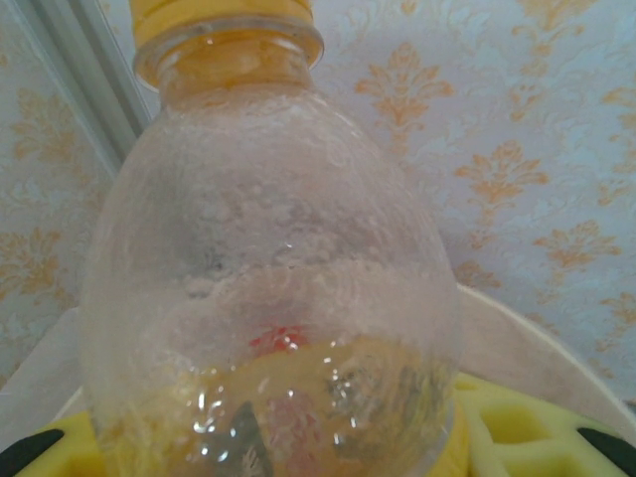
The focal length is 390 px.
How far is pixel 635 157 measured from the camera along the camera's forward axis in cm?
23.8

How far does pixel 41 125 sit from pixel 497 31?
0.29 metres

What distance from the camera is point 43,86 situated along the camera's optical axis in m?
0.26

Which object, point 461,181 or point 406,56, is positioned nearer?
point 406,56

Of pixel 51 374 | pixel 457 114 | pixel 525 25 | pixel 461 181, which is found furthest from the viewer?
pixel 461 181

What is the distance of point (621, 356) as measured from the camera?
14.99 inches

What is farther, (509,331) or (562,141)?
(562,141)

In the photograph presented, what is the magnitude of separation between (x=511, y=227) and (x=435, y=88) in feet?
0.43

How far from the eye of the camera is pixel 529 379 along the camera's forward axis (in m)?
0.19

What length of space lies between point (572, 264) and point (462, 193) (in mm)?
115

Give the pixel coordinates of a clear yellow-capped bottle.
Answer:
[268, 298]

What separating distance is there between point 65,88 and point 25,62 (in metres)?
0.03

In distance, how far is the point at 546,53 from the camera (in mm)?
210

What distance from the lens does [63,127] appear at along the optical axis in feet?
0.90

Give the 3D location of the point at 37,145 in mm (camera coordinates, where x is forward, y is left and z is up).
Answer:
(260, 185, 63)

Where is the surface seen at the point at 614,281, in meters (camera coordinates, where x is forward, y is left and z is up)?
(0.315, -0.245, -0.034)

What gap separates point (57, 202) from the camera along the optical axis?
280mm

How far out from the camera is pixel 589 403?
0.16 metres
